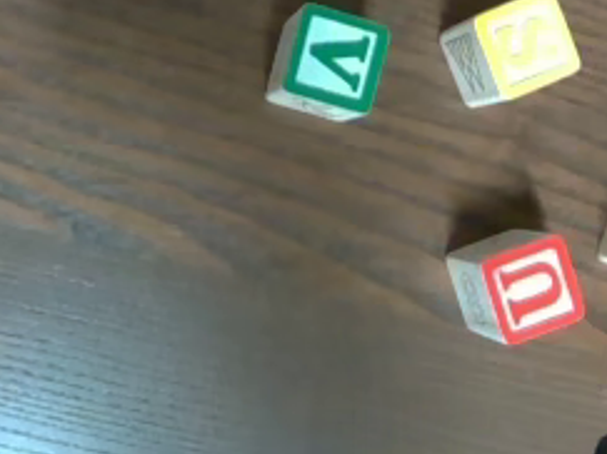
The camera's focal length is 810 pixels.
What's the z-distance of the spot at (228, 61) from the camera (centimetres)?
28.8
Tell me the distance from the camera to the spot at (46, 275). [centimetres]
27.8
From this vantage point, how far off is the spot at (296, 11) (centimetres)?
29.3
